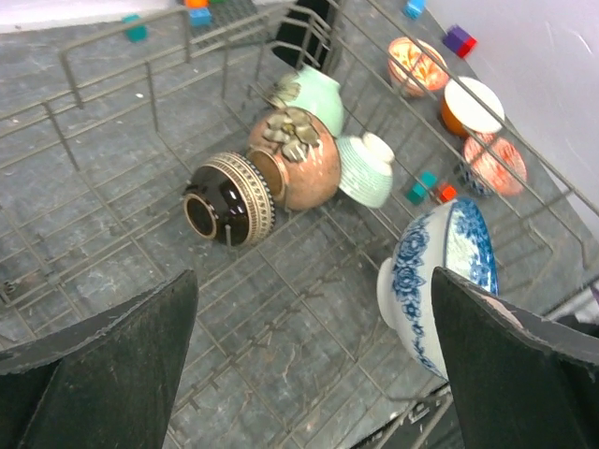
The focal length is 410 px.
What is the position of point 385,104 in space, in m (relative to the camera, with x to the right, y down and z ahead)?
(0.153, -0.214, 0.713)

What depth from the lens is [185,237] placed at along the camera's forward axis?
20.84 inches

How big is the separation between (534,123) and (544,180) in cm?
12.1

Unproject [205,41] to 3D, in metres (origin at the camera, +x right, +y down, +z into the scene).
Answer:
(-0.152, -0.298, 0.663)

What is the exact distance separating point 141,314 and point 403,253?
18.1 centimetres

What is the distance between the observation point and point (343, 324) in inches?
20.93

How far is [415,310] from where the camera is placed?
233 millimetres

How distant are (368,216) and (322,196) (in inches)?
5.65

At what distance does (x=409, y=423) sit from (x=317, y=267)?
22.9cm

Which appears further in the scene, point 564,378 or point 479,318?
point 479,318

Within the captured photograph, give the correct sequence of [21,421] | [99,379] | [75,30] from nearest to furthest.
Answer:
1. [21,421]
2. [99,379]
3. [75,30]

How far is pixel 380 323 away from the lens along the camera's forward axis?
0.544 meters

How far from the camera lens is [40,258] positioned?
0.478m

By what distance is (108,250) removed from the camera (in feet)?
1.640

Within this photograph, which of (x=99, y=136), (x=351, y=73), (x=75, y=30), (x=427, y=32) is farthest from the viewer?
(x=427, y=32)

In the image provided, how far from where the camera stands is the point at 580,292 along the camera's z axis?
65.0 centimetres

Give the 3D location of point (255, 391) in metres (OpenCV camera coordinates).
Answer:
(-0.051, 0.195, 0.473)

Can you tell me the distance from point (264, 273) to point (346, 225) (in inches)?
5.65

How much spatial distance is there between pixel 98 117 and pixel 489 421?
0.606 metres

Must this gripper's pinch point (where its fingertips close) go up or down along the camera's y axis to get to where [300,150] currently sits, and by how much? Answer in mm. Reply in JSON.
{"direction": "up", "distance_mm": 102}

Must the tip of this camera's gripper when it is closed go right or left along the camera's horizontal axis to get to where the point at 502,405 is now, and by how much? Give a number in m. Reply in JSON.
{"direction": "right", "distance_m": 0.041}

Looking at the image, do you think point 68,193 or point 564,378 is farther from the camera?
point 68,193

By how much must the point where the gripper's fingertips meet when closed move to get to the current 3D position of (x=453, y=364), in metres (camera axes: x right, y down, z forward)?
(0.042, 0.024, -0.027)

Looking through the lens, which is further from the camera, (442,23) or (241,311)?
(442,23)

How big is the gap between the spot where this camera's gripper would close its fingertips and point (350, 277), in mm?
421

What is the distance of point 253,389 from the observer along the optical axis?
47.3 centimetres

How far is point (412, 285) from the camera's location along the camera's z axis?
0.777 feet
